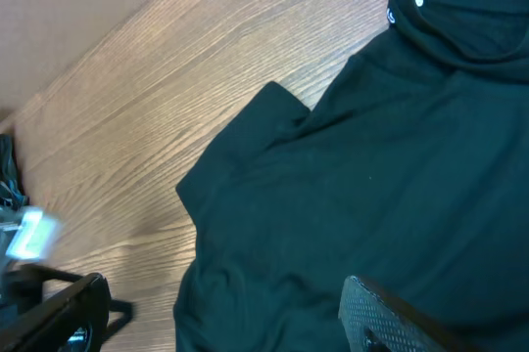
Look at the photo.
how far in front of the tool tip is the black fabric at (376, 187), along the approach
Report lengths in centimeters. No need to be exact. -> Approx. 20 centimeters.
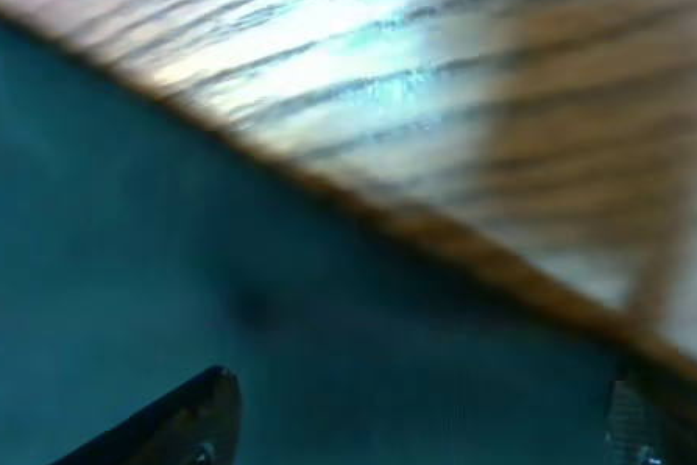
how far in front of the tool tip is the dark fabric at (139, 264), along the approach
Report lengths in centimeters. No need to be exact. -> Approx. 2 centimeters.
